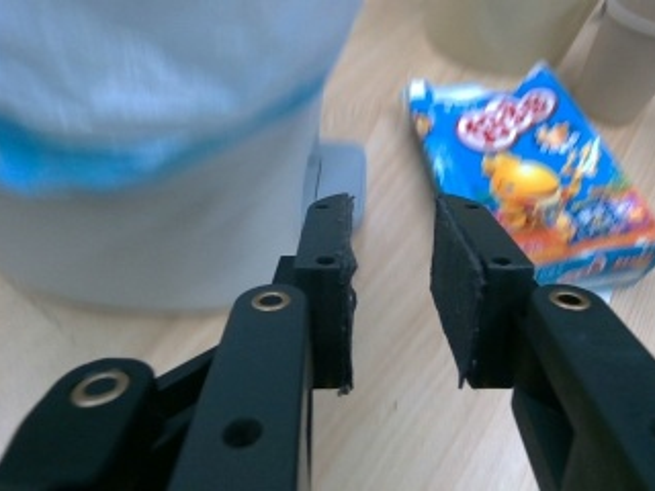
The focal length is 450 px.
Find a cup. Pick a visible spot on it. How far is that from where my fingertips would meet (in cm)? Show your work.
Where the fingertips would meet: pixel (402, 253), depth ~ 11.2 cm
Cup: pixel (496, 35), depth ~ 36.1 cm
Forward = object depth - fingertip depth = 36.1 - 11.2 = 24.9 cm
Right of the fingertips ~ 9.9 cm
Down from the fingertips ~ -17.4 cm
Straight-line distance = sqrt(forward**2 + right**2 + down**2) = sqrt(24.9**2 + 9.9**2 + (-17.4)**2) = 31.9 cm
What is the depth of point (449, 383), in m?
0.228
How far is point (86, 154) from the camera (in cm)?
11.4
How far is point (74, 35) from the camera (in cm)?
9.7
